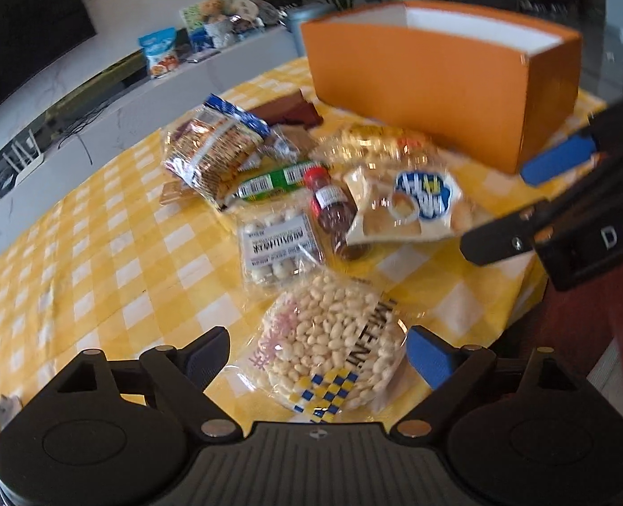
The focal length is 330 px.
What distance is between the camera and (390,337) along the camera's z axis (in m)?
0.170

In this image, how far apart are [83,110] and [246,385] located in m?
1.762

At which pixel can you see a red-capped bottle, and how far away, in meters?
[334,208], 0.240 meters

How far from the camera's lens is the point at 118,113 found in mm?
1211

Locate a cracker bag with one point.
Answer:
(213, 150)

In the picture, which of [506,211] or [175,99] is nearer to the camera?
[506,211]

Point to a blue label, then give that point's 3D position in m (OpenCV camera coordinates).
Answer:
(436, 196), at (0.080, -0.036, 0.204)

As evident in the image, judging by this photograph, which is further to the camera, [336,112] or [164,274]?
[336,112]

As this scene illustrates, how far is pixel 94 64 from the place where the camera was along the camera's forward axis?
1.180 meters

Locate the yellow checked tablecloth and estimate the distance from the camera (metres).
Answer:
(93, 244), 0.340 metres

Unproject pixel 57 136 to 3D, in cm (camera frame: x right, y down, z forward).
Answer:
(-126.9, -58.0, 123.2)

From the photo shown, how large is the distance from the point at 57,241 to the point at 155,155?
0.196 m

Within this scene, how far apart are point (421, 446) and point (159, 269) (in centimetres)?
27.6

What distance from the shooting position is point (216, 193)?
30.1cm

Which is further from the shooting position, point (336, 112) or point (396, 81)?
point (336, 112)

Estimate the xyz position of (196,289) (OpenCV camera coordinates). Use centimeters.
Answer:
(-9.2, 2.9, 25.4)

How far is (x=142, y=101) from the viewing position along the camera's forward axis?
4.103ft

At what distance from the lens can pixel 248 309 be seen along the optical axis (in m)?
0.230

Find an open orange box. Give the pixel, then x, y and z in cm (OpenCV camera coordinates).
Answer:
[428,88], at (10.7, -15.2, 26.8)

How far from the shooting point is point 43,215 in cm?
45.6

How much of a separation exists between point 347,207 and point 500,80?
16.0cm

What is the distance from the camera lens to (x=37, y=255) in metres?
0.372
